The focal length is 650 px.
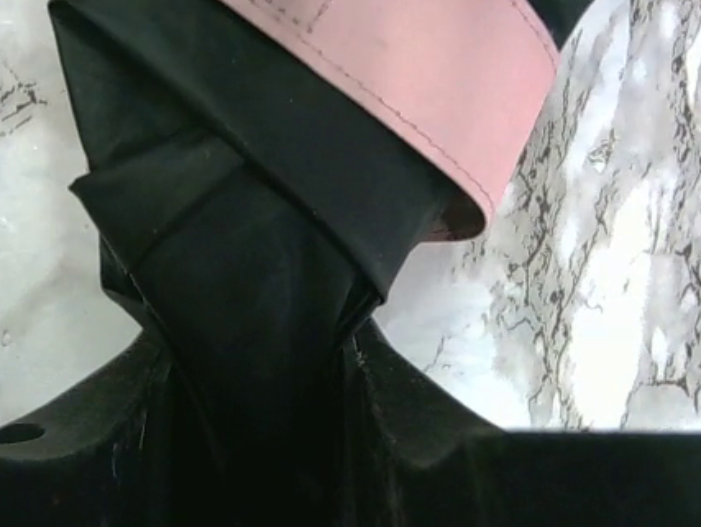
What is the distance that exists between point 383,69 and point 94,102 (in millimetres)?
40

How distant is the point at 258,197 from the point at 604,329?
0.140 m

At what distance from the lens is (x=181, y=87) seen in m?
0.081

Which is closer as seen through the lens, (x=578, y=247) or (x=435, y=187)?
(x=435, y=187)

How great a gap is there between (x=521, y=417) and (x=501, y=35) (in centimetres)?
12.6

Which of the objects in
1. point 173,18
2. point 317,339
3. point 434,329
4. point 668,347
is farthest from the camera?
point 668,347

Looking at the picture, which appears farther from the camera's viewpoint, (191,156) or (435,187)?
(435,187)

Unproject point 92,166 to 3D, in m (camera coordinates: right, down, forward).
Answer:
(-0.035, -0.013, 0.085)

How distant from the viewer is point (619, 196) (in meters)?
0.187

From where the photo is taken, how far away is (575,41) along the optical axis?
17.2 cm

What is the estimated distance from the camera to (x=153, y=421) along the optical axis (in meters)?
0.079

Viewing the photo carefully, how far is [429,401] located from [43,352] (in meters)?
0.106

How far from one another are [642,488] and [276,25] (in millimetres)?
69

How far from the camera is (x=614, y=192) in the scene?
18.6 cm

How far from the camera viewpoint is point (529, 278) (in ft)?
0.604

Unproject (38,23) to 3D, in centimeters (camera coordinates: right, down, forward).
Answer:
(-6.9, -5.3, 13.4)

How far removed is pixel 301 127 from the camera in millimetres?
88

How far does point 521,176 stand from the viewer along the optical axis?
0.176 meters

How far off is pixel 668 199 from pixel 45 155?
0.554ft

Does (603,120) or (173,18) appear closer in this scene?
(173,18)

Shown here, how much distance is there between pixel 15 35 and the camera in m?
0.133

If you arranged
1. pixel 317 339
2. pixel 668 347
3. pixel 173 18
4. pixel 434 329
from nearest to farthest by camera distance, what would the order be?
1. pixel 173 18
2. pixel 317 339
3. pixel 434 329
4. pixel 668 347

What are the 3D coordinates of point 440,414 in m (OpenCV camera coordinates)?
(0.011, 0.018, 0.081)
